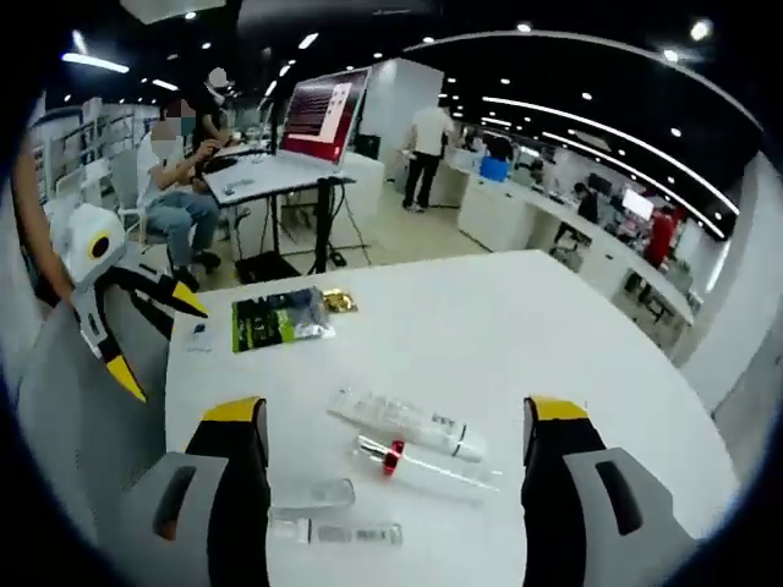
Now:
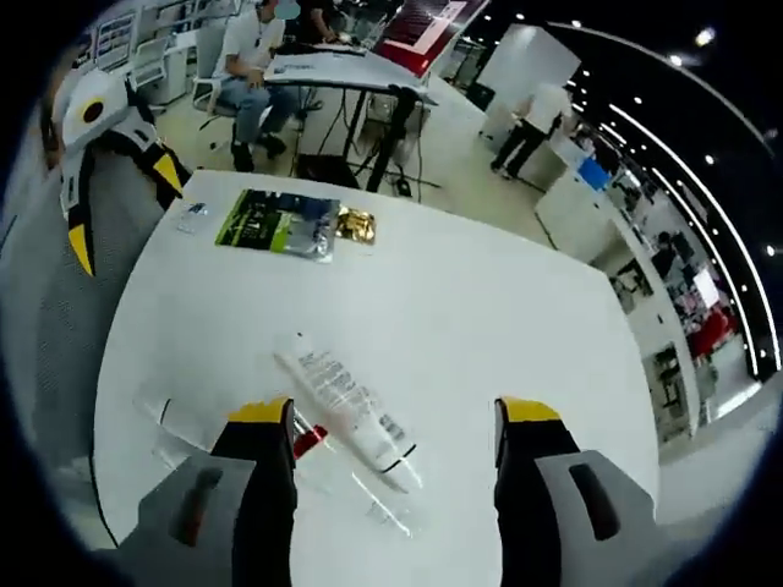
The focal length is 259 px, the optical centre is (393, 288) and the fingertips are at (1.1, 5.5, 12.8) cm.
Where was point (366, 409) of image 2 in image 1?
[419, 416]
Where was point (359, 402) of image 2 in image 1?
[413, 414]
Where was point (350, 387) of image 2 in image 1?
[401, 407]
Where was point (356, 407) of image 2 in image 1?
[414, 417]
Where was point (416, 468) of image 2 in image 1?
[475, 441]
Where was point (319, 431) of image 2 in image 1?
[397, 445]
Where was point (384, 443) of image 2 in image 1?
[442, 436]
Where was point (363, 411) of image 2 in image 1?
[419, 418]
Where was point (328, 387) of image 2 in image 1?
[386, 413]
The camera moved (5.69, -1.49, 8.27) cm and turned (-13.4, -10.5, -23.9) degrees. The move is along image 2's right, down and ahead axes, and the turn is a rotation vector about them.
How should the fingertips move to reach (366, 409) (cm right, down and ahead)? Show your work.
Same point in image 1: (419, 416)
Lens distortion: small
Without the rotation = (419, 416) rotated by (13.4, 10.5, 23.9) degrees = (424, 359)
Disparity in x = 424 - 366 = 58 px
Pixels from centre = 424 - 393 = 31 px
Depth = (focal length * move right - pixels from centre * move ahead) / disparity = (259 * 5.69 - 31 * 8.27) / 58 = (1473.71 - 256.37) / 58 = 1217.34 / 58 = 21.0 cm
Right of the camera ≈ -2.4 cm
Down from the camera ≈ 10.7 cm
Offset = (right, down, depth) - fingertips = (-2.4, 10.7, 21.0) - (1.1, 5.5, 12.8) = (-3.5, 5.2, 8.2) cm
Between the fingers? no
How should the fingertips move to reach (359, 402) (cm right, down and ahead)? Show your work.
Same point in image 1: (413, 414)
Lens distortion: small
Without the rotation = (413, 414) rotated by (13.4, 10.5, 23.9) degrees = (419, 355)
Disparity in x = 419 - 359 = 60 px
Pixels from centre = 419 - 393 = 26 px
Depth = (focal length * move right - pixels from centre * move ahead) / disparity = (259 * 5.69 - 26 * 8.27) / 60 = (1473.71 - 215.02) / 60 = 1258.69 / 60 = 21.0 cm
Right of the camera ≈ -3.1 cm
Down from the camera ≈ 10.0 cm
Offset = (right, down, depth) - fingertips = (-3.1, 10.0, 21.0) - (1.1, 5.5, 12.8) = (-4.2, 4.5, 8.2) cm
Between the fingers? no
